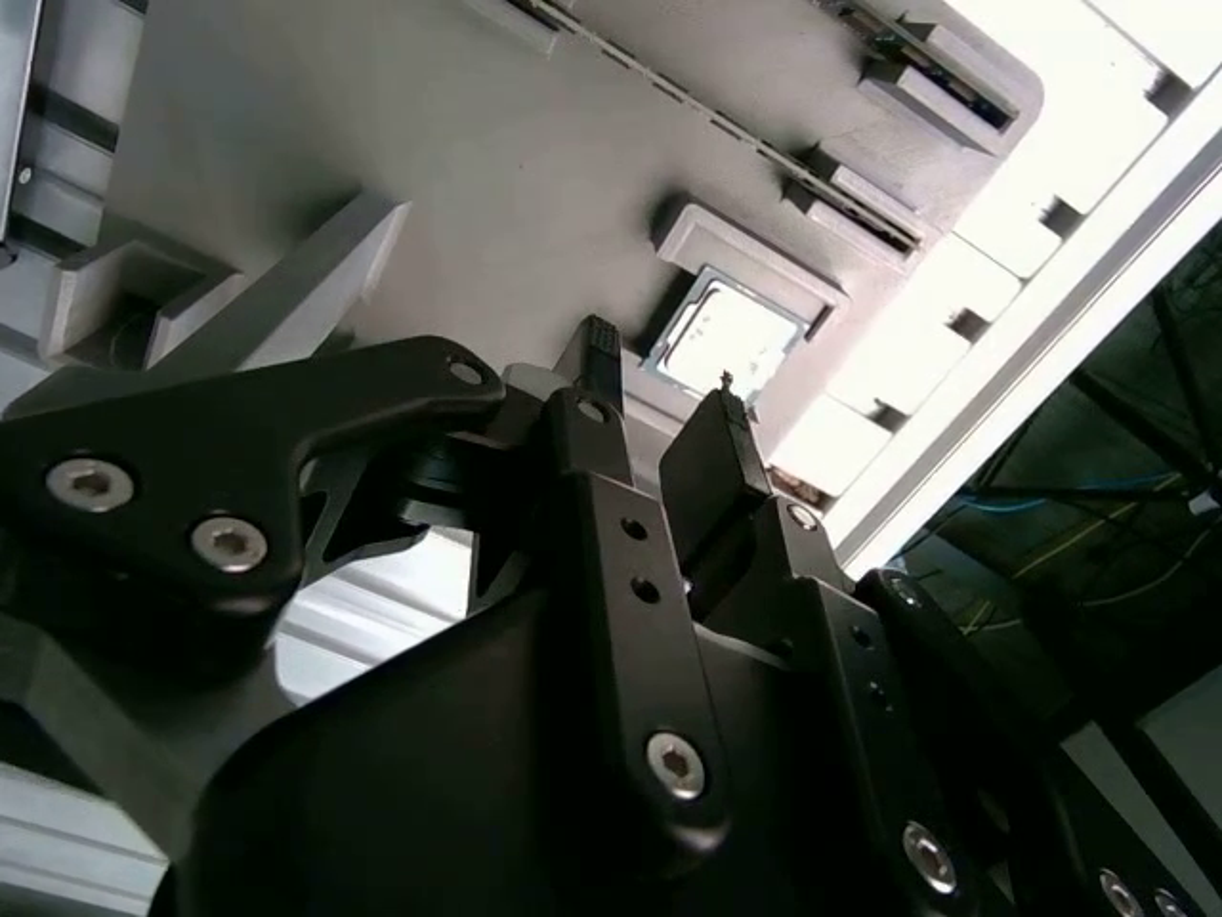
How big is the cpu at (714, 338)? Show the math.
Real size ≈ 3.7 cm
Opposite edges: (672, 313), (773, 374)
Apparent size = √((773 - 672)² + (374 - 313)²) = 118 px
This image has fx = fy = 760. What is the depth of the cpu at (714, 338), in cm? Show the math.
Distance from the camera = focal length · real size / apparent size = 760 · 3.7 / 118 = 23.8 cm
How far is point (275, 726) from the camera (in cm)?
6.1
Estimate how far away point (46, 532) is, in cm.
6.0
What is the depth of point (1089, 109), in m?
0.214
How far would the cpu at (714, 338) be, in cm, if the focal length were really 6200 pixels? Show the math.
Distance from the camera = focal length · real size / apparent size = 6200 · 3.7 / 118 = 194.4 cm
